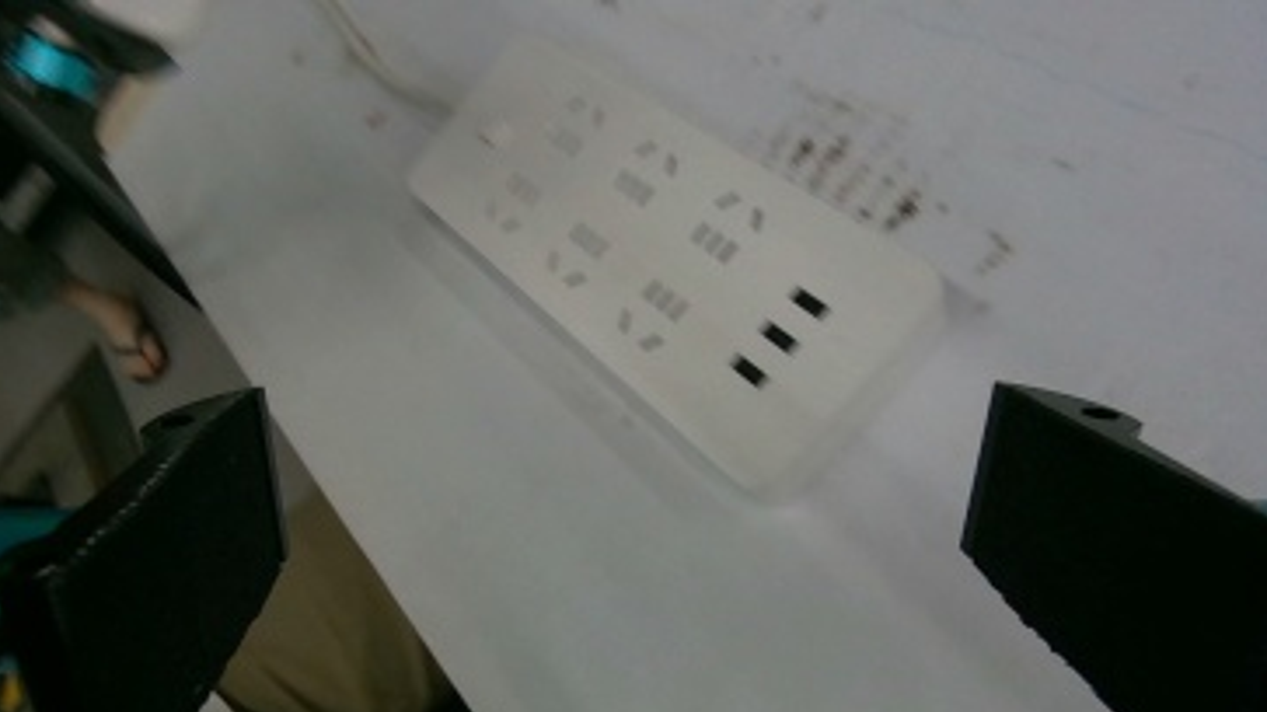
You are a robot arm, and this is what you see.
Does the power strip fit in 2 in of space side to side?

No

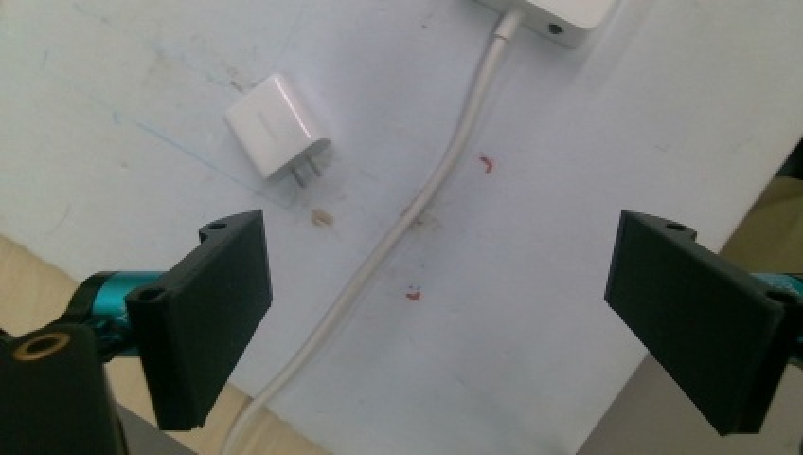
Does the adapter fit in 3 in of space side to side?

Yes

